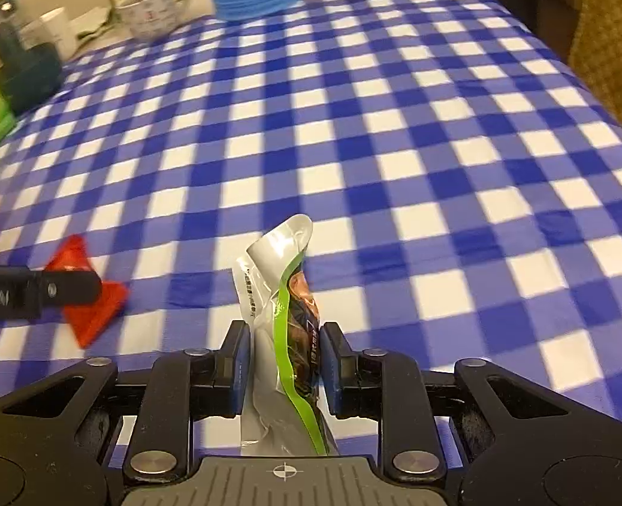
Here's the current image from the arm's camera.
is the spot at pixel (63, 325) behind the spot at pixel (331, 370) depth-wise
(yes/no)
yes
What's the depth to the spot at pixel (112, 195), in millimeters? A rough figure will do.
approximately 337 millimetres
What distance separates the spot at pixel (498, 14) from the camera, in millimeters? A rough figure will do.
approximately 449 millimetres
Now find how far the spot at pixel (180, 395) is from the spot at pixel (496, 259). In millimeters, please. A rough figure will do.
approximately 209 millimetres
